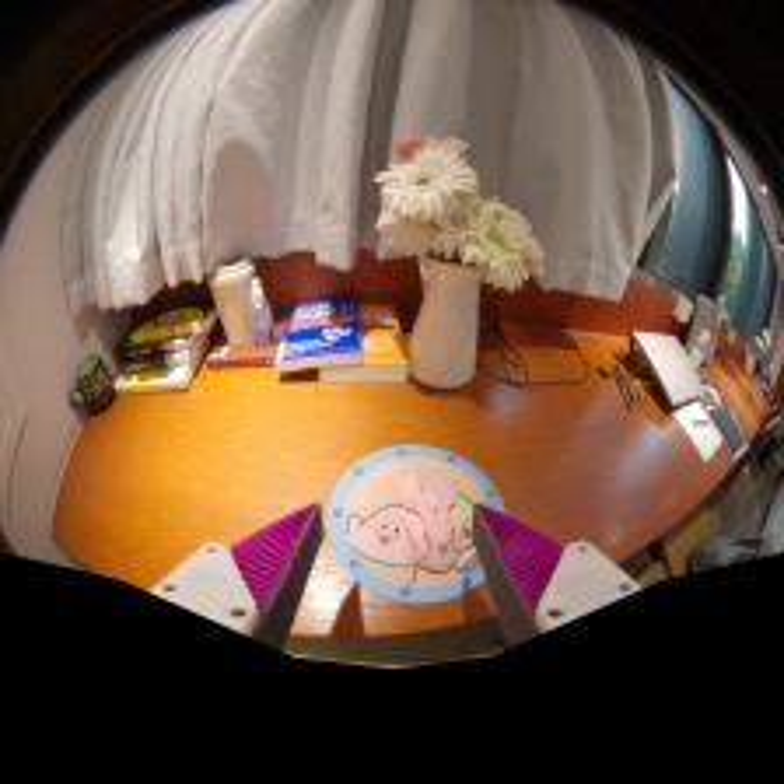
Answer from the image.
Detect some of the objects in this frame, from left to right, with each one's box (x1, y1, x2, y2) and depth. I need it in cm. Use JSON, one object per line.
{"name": "white paper cup", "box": [206, 259, 256, 343], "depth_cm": 44.8}
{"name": "red book", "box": [206, 322, 284, 368], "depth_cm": 51.6}
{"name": "clear plastic bottle", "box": [248, 276, 273, 346], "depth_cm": 48.3}
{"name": "blue book", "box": [276, 294, 364, 371], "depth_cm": 52.2}
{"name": "orange book", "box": [318, 304, 410, 382], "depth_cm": 51.2}
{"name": "round blue placemat", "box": [329, 444, 504, 606], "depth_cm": 37.0}
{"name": "white flower", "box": [374, 147, 480, 224], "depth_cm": 28.5}
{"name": "white flower", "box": [378, 214, 441, 256], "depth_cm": 35.8}
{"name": "white vase", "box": [410, 259, 483, 388], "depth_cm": 47.0}
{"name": "white flower", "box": [427, 136, 469, 158], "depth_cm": 30.0}
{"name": "white flower", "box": [458, 200, 542, 290], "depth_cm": 32.6}
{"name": "black cable", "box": [480, 290, 592, 388], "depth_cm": 61.9}

